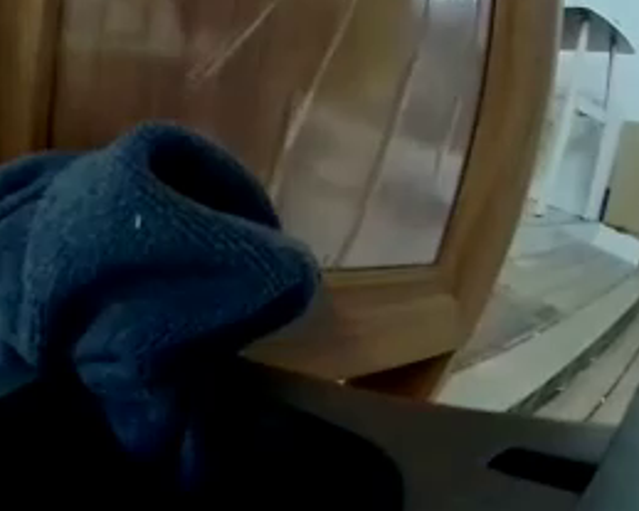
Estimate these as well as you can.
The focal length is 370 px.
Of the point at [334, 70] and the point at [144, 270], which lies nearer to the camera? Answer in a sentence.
Looking at the point at [334, 70] and the point at [144, 270], the camera sits closer to the point at [144, 270].

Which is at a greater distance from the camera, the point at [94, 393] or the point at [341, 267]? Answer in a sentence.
When the point at [94, 393] and the point at [341, 267] are compared by camera distance, the farther is the point at [341, 267].

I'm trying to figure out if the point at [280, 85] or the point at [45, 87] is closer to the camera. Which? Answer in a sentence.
Comparing the point at [280, 85] with the point at [45, 87], the nearer to the camera is the point at [45, 87].

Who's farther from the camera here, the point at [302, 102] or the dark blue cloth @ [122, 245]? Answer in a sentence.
Of the point at [302, 102] and the dark blue cloth @ [122, 245], the more distant from the viewpoint is the point at [302, 102].

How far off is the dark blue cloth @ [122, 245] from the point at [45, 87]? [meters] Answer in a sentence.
The point at [45, 87] and the dark blue cloth @ [122, 245] sit about 0.047 m from each other.

